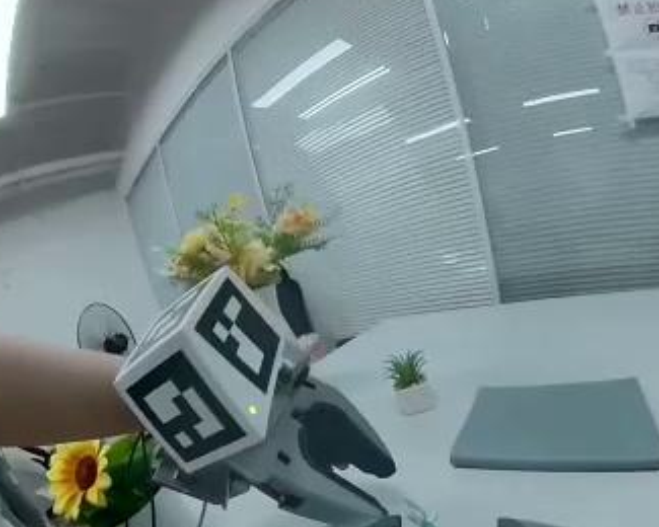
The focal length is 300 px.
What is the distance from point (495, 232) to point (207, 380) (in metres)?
1.064

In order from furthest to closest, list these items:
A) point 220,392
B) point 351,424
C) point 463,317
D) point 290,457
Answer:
point 463,317
point 351,424
point 290,457
point 220,392

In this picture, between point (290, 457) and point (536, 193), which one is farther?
point (536, 193)

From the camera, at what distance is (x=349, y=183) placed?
53.27 inches

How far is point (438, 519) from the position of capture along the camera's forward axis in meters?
0.193

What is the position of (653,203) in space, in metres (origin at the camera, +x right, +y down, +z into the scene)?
(0.930, -0.274, 0.625)

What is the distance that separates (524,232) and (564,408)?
837 mm

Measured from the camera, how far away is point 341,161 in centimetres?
135.9

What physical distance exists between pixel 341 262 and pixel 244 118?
3.092 feet

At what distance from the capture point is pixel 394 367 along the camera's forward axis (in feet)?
1.366

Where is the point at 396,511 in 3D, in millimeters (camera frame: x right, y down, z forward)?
(46, 228, 223)

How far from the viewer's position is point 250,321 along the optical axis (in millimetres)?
189

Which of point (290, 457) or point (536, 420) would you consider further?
point (536, 420)

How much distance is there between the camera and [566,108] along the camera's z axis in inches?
30.69

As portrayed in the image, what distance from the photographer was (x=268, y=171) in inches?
65.14

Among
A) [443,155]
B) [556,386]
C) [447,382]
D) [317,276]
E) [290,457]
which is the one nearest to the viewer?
[290,457]

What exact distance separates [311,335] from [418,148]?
92.7 cm

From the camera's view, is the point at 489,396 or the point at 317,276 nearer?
the point at 489,396

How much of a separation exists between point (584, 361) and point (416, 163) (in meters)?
0.963

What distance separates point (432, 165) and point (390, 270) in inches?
17.71

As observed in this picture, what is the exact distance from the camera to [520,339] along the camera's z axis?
1.623 ft

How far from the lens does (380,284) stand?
1342mm

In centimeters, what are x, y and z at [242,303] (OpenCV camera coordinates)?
(-5.2, 2.2, 19.3)
